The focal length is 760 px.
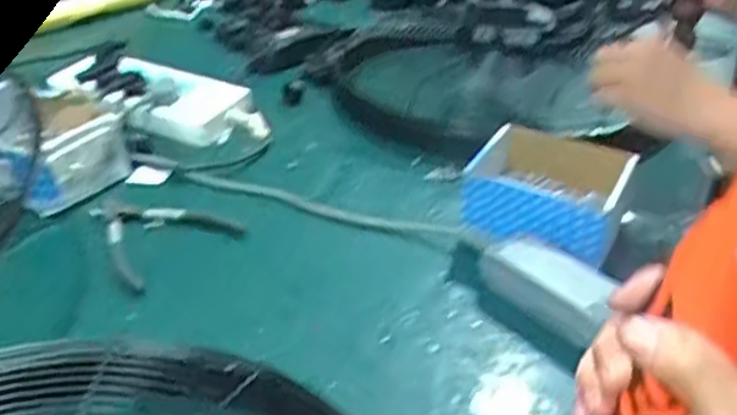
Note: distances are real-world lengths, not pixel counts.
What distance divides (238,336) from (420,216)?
227 mm

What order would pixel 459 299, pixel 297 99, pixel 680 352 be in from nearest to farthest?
1. pixel 680 352
2. pixel 459 299
3. pixel 297 99

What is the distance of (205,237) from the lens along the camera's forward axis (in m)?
0.707

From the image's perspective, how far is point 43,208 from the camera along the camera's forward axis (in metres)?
0.715

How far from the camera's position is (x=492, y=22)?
37.80 inches

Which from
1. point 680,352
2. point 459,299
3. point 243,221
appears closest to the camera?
point 680,352

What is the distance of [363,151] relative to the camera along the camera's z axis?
2.735 ft

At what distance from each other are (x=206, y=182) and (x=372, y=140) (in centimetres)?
20.2

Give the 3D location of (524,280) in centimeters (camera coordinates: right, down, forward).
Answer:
(12.6, 5.9, 61.7)

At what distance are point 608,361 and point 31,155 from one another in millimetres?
562

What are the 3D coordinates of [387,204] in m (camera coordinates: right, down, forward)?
(0.019, -0.003, 0.755)

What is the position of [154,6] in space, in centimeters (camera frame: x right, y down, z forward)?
(-35.1, -32.9, 125.3)

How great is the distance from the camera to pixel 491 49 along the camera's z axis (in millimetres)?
972

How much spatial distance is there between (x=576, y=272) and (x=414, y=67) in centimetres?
53.9

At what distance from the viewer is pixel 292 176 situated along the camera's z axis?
0.799m

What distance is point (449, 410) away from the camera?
1.761 feet

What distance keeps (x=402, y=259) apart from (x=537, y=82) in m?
0.351

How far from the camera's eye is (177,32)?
1.208 meters

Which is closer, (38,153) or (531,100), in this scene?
(38,153)

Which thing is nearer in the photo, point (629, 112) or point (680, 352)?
point (680, 352)

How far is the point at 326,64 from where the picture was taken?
3.369ft

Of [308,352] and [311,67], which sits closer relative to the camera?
[308,352]

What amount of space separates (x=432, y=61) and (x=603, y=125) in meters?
0.286
